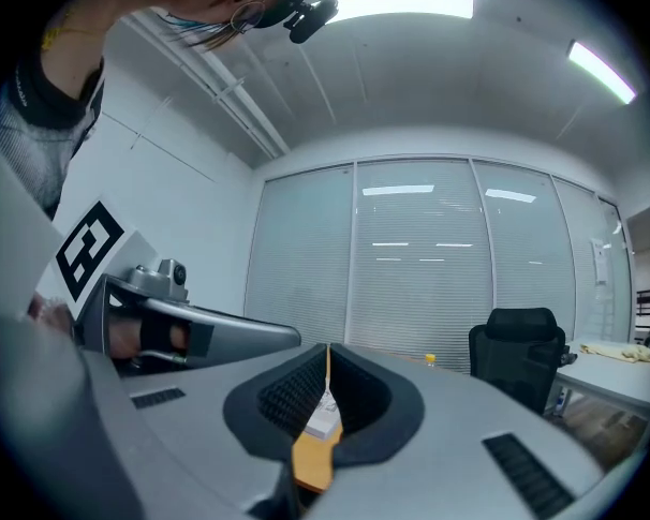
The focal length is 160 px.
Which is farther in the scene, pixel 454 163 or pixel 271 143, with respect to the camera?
pixel 271 143

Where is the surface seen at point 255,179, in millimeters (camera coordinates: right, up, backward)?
(-914, 1057, -1903)

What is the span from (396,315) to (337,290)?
19.61 inches

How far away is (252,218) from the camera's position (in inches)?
69.09

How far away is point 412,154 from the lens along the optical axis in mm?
1253

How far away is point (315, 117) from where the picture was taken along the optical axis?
1806 millimetres

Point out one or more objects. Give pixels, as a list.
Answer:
- table (315,462)

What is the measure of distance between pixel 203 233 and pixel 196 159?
769mm

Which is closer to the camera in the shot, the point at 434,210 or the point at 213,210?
the point at 434,210

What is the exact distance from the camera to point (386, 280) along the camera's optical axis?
1177mm

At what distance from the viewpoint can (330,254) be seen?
1.374 m

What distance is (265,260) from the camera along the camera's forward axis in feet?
5.253

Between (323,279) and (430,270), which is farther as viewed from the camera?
(323,279)

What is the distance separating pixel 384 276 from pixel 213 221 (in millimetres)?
1695

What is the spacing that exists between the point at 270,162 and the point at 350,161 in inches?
43.20

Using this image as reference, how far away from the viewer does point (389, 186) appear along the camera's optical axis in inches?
51.36

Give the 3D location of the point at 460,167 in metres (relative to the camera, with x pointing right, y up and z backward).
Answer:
(1.255, 0.856, -1.099)

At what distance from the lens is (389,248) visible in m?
1.212
